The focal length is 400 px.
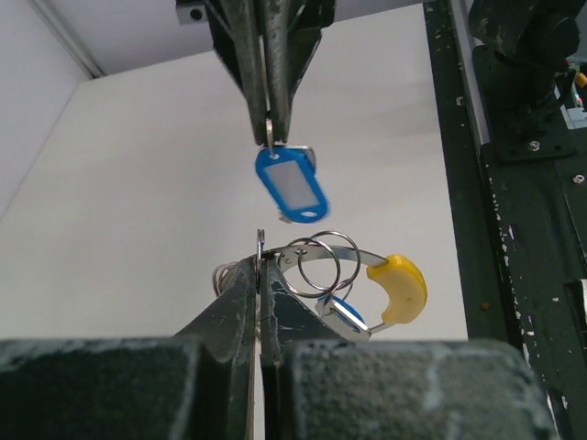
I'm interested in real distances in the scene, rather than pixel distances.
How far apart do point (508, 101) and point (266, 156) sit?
40.2cm

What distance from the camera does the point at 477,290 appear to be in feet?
1.26

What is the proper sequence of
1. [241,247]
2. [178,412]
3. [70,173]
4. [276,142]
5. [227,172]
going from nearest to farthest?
1. [178,412]
2. [276,142]
3. [241,247]
4. [227,172]
5. [70,173]

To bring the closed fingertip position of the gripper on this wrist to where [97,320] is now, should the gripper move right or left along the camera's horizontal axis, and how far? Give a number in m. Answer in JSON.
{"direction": "left", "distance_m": 0.230}

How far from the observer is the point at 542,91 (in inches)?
17.24

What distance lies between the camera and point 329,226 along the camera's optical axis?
456 millimetres

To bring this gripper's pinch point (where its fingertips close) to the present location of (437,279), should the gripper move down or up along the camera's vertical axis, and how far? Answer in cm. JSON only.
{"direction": "down", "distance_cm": 3.9}

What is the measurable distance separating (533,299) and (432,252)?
3.67 inches

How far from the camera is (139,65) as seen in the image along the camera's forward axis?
33.44 inches

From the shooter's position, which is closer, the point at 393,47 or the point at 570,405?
the point at 570,405

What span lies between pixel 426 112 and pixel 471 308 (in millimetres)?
258

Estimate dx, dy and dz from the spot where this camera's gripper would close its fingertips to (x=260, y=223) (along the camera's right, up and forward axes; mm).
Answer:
(-29, 14, 338)

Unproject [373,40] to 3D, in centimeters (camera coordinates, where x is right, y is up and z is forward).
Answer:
(12.3, 27.8, 62.3)

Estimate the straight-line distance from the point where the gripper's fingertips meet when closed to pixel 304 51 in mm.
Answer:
105

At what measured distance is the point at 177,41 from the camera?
793 mm

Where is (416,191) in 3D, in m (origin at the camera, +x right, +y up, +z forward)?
(0.136, 0.032, 0.452)

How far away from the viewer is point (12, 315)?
1.691ft

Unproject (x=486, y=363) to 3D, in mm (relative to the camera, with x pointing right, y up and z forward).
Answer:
(16, -12, 33)

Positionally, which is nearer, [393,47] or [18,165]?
[393,47]

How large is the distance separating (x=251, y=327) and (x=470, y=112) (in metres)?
0.50

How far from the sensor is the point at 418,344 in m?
0.03

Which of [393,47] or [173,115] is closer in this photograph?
[393,47]

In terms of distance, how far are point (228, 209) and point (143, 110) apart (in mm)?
322

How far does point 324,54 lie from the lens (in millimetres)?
638

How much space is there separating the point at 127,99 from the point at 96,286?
1.312 ft

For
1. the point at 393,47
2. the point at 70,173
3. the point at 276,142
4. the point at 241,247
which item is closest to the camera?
the point at 276,142

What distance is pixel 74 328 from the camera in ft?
1.56
